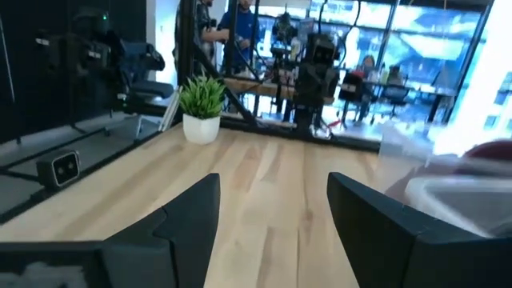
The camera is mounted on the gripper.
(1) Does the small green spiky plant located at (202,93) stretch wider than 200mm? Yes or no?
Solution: No.
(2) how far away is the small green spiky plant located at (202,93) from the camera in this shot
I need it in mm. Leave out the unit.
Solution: 611
